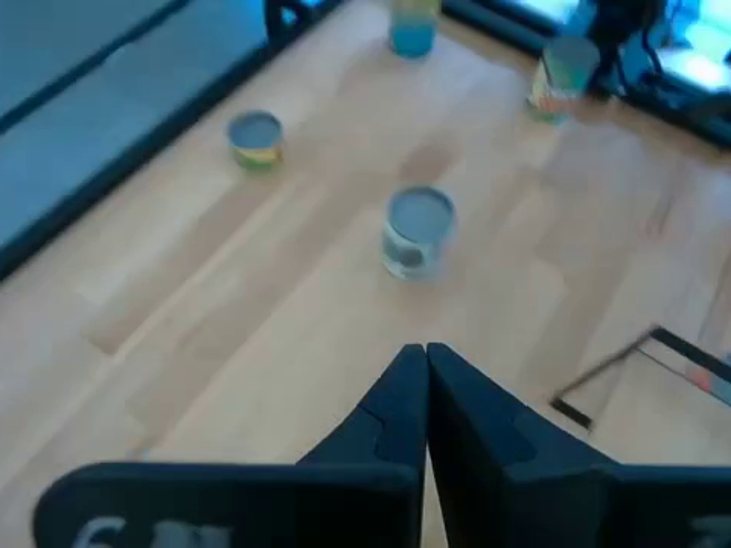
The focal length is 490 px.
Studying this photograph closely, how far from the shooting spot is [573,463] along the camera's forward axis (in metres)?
0.06

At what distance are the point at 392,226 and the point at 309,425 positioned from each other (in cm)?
20.1

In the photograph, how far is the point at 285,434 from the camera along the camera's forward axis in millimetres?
448

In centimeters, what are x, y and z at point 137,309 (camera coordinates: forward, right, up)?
(49.8, -22.9, -3.6)

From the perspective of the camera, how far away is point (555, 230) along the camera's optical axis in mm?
571

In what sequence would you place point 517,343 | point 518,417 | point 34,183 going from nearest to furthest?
point 518,417 < point 517,343 < point 34,183

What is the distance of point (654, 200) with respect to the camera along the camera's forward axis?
0.60 m

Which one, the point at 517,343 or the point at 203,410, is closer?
the point at 203,410

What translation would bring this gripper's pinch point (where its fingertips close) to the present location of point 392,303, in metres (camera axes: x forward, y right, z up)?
(0.407, 0.016, -0.011)

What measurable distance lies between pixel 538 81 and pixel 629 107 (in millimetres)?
156

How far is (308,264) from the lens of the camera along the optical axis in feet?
1.75

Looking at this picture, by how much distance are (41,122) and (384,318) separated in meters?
1.83

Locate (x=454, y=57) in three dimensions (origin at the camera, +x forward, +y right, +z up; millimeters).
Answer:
(710, 129, 313)

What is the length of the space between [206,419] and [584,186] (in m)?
0.51

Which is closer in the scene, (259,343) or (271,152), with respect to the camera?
(259,343)

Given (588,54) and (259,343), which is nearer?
(259,343)

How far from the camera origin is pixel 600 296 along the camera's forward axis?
0.53m

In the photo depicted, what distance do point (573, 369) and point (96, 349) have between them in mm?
470

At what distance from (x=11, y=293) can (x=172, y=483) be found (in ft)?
1.90

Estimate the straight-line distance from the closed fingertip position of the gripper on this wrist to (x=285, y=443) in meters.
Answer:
0.37

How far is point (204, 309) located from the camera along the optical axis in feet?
1.65

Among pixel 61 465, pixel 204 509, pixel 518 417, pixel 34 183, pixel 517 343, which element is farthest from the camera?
pixel 34 183

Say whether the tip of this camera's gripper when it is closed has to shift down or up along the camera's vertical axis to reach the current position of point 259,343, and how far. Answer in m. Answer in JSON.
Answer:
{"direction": "down", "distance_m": 0.048}

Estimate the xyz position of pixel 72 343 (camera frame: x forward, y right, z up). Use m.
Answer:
(0.478, -0.284, -0.067)

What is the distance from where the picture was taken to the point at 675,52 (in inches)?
28.38

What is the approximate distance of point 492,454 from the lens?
0.199ft

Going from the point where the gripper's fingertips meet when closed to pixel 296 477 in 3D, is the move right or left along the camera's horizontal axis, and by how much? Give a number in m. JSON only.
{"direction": "left", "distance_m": 0.017}
